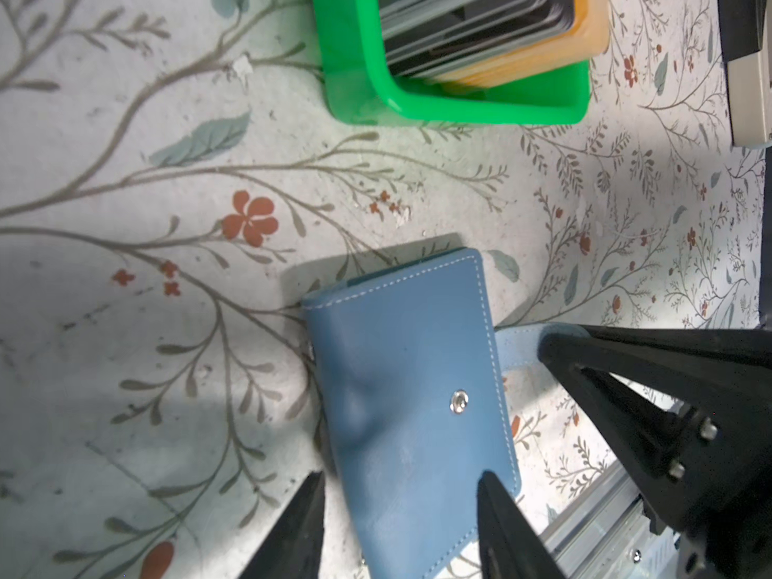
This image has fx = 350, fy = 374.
Input: Should the gripper move down or up in the image to stay away from the small green tray at pixel (543,94)?
[A] up
[B] down
Output: B
Input: Left or right: which lateral move takes the gripper away from the small green tray at pixel (543,94)?
[A] left
[B] right
Output: A
Input: Can you tell if the metal snap stud at pixel (459,400) is to the left of your hand?
[A] No
[B] Yes
Output: A
Input: To reach the metal snap stud at pixel (459,400), which vertical direction in the picture must the small green tray at pixel (543,94) travel?
[A] down
[B] up
Output: A
